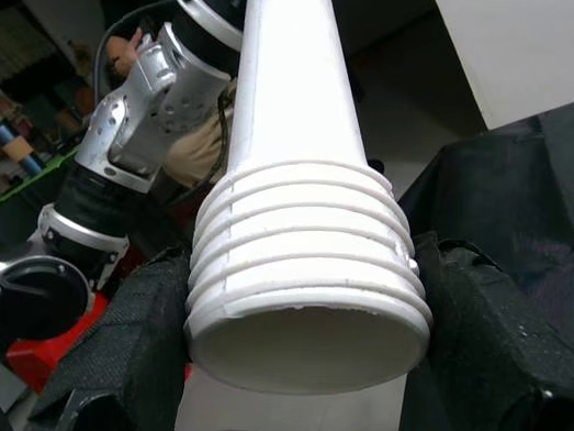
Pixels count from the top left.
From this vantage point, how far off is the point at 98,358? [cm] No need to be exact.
6 centimeters.
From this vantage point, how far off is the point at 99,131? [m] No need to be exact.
0.32 meters.
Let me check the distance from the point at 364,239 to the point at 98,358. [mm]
47 millimeters.
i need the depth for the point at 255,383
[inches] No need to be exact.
4 inches.
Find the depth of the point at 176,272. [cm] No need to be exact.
9 centimeters.
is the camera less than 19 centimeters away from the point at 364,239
Yes.
